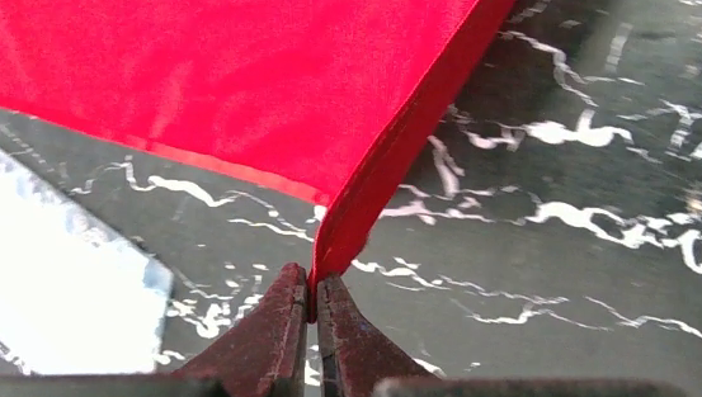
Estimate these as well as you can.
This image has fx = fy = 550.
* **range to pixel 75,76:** 33.1 cm
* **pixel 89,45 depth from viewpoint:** 31.7 cm
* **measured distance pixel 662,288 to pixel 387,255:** 11.6 cm
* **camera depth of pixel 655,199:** 20.9 cm
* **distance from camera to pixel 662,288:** 21.8 cm
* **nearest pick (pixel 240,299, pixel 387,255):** pixel 387,255
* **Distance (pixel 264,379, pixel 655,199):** 18.6 cm
